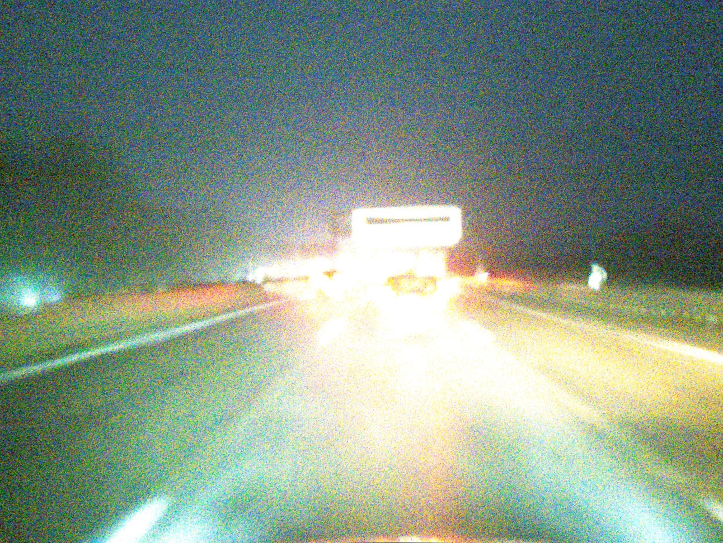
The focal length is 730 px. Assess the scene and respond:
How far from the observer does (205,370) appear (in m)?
11.1

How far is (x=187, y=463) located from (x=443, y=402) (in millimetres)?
3415

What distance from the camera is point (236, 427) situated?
7.25 m

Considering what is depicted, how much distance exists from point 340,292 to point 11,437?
26.1 meters

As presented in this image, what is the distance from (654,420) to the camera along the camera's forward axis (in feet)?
25.1

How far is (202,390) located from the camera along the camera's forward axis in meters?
9.55

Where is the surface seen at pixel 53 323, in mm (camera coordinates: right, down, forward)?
(-6186, 992, 15009)

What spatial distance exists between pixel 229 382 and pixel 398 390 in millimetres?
2449

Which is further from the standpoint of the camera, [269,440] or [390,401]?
[390,401]

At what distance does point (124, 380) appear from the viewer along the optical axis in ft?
33.9

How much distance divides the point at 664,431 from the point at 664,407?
4.80 ft

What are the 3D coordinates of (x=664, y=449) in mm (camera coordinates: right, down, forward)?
(2706, 1516, 6416)

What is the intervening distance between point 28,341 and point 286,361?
498 cm

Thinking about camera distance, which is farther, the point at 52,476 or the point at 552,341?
the point at 552,341

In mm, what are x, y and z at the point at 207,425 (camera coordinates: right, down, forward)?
(-1526, 1450, 7308)

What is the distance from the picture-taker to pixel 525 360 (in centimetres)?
1268

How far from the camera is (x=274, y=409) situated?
26.7ft

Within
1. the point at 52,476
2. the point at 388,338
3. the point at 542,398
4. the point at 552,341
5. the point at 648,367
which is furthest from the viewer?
the point at 552,341

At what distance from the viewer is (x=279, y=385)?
386 inches

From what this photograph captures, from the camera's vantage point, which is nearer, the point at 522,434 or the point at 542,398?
the point at 522,434

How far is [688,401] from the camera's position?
8882mm

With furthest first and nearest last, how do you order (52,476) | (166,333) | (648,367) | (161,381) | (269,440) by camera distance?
1. (166,333)
2. (648,367)
3. (161,381)
4. (269,440)
5. (52,476)

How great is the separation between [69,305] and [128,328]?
290 centimetres
